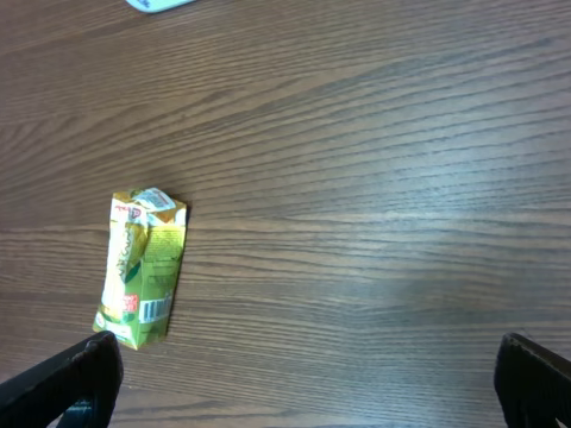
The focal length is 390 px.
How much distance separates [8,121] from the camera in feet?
1.533

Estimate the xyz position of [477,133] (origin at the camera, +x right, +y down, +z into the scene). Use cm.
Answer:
(14.2, -5.9, 27.6)

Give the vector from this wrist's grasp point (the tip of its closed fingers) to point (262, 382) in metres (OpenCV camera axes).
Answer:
(-0.025, 0.111, 0.240)

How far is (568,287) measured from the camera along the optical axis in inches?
9.90

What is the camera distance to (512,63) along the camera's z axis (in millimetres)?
269

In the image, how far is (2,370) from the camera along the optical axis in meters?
0.454

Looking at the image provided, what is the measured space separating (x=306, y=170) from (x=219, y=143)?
0.089 metres

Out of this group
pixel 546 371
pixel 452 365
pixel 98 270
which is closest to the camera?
pixel 546 371

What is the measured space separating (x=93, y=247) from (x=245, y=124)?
21.0 cm

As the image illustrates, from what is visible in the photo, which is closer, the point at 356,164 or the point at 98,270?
the point at 356,164

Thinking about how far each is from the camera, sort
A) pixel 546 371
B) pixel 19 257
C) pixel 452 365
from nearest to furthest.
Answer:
pixel 546 371, pixel 452 365, pixel 19 257

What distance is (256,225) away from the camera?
0.341 m

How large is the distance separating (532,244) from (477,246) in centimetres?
3.6

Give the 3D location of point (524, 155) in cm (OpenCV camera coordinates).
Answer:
(17.0, -4.2, 26.4)

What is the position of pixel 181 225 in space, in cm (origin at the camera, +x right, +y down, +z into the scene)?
(-9.6, 1.0, 36.3)

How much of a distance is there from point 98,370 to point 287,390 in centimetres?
26.8

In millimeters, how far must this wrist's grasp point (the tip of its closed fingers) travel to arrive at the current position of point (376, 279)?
217

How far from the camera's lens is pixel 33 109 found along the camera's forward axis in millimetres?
452

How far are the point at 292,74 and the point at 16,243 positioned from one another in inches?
14.52

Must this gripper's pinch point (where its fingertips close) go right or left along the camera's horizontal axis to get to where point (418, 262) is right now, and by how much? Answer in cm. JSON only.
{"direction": "right", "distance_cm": 9.6}

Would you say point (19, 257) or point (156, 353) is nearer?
point (156, 353)

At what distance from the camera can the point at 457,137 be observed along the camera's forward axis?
28.1 centimetres

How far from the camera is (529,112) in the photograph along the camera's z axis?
264mm

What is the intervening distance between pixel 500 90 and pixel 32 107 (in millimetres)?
482

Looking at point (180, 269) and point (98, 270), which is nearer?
point (180, 269)

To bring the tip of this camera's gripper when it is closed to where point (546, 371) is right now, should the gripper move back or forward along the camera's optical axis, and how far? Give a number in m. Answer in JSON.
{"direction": "back", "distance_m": 0.022}

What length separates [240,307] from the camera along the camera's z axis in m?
0.344
